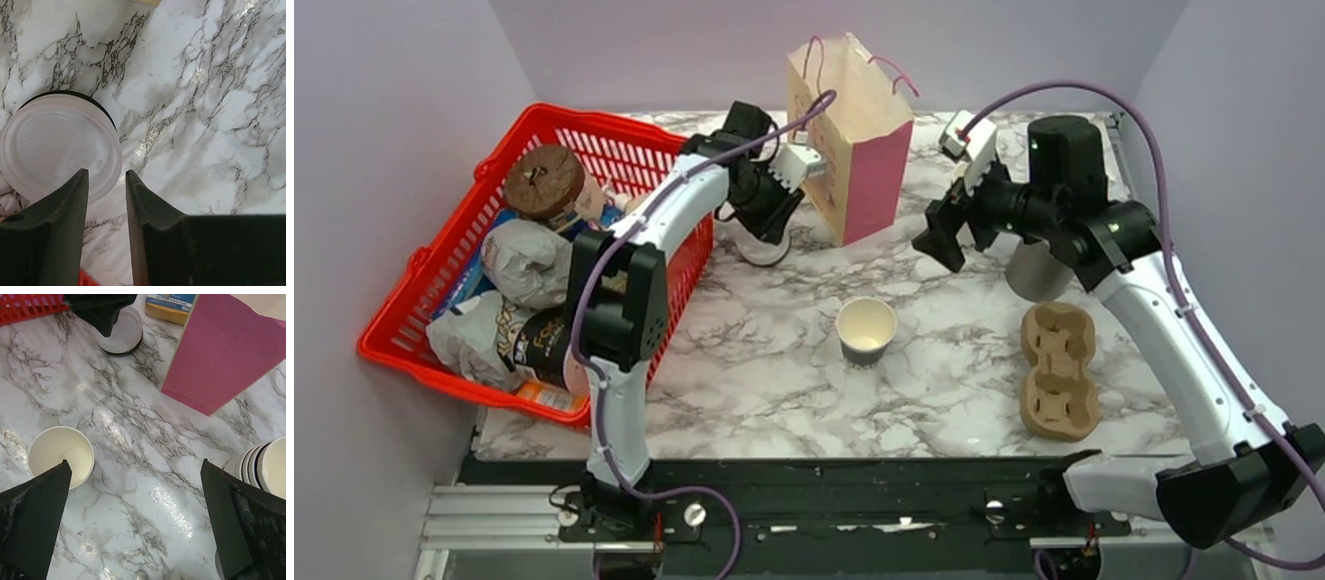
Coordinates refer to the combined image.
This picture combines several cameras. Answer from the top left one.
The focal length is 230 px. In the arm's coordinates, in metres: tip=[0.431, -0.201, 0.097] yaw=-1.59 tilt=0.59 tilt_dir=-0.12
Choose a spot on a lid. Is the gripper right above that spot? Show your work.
Lid: pixel (60, 146)
Where the gripper would land: (105, 157)
Gap right in the picture: about -0.033 m
Gap up in the picture: about 0.011 m
Picture right, in the arm's axes = (cos(yaw), sin(yaw)) = (cos(-1.59), sin(-1.59)) = (-0.019, -1.000)
Picture up, in the arm's axes = (-sin(yaw), cos(yaw)) = (1.000, -0.019)
Move = gap right * picture right + gap up * picture up = -0.033 * (-0.019, -1.000) + 0.011 * (1.000, -0.019) = (0.012, 0.033) m
New position = tip + move = (0.431, -0.201) + (0.012, 0.033) = (0.443, -0.168) m
Length of the move = sqrt(0.012^2 + 0.033^2) = 0.035 m
Lined up (within 0.02 m)? 0.035 >= 0.02, so no
